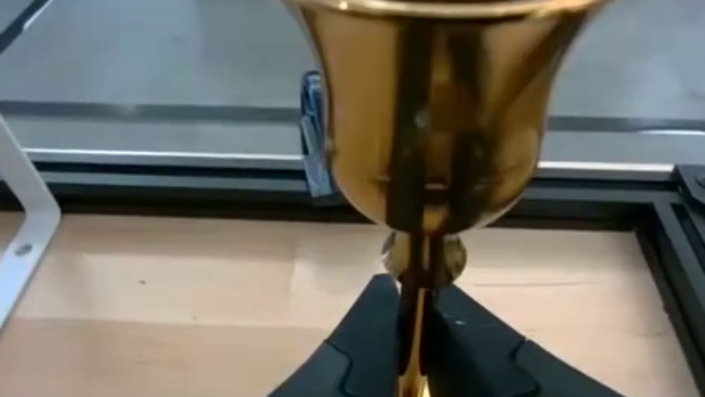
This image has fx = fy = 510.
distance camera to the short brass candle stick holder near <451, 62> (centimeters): 6.2
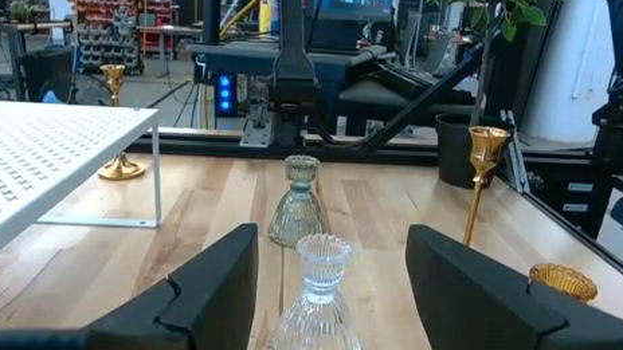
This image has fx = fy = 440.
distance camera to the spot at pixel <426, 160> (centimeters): 82.0
